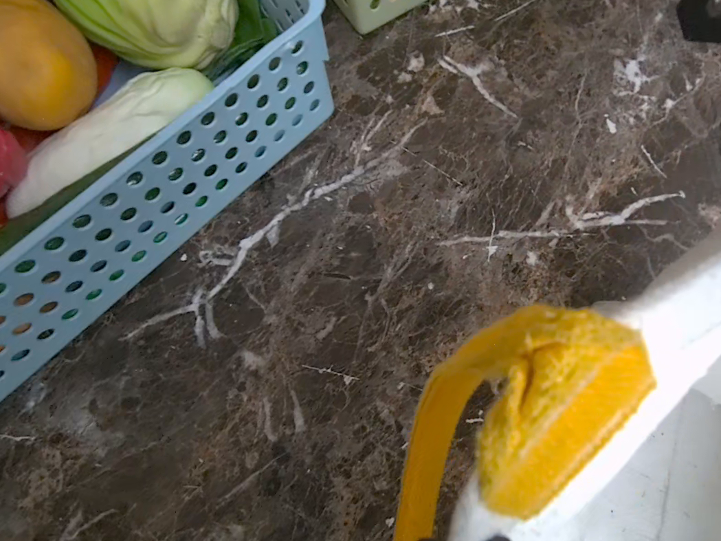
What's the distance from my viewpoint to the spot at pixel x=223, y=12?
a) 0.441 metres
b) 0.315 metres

b) 0.315 metres

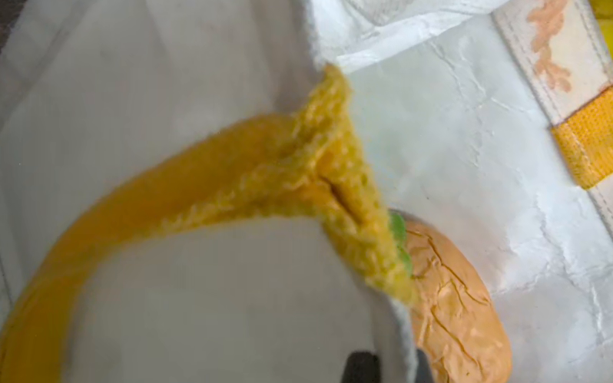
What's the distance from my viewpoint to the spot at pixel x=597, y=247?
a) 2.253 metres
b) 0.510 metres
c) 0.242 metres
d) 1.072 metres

c) 0.242 metres

